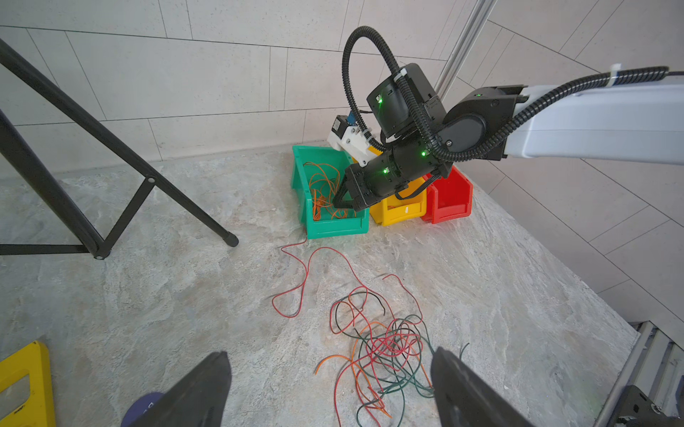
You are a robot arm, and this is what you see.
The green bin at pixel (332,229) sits thirty-four centimetres from the gripper's fingertips.
